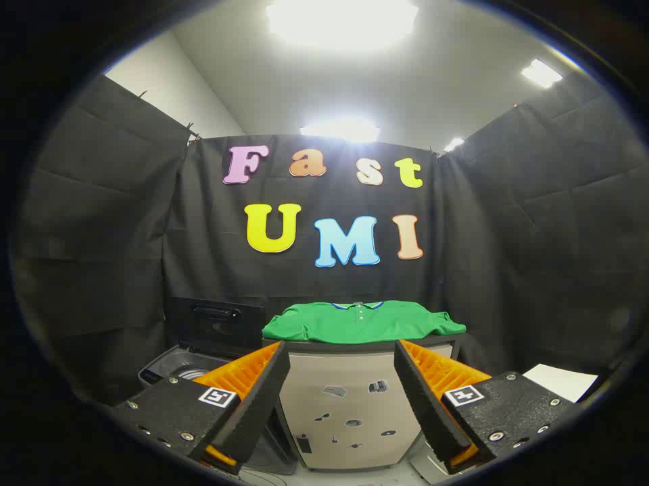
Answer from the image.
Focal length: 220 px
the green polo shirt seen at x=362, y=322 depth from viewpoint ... 0.4 m.
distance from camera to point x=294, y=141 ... 1.4 m.
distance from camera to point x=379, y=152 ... 1.3 m.
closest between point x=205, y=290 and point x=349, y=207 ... Point x=205, y=290.
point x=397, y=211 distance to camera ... 1.2 m.
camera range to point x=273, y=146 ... 1.4 m.
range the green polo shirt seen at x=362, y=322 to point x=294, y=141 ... 1.4 m.
